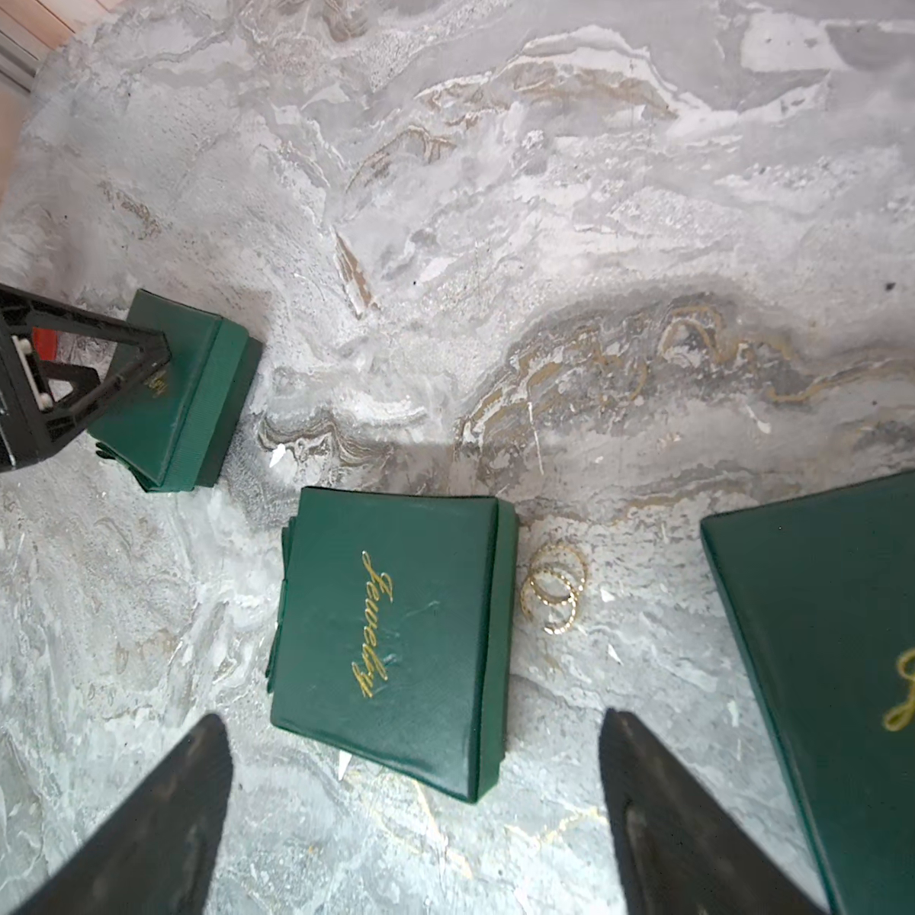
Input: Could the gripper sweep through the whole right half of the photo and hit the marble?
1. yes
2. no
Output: 1
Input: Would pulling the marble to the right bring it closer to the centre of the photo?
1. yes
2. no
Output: 2
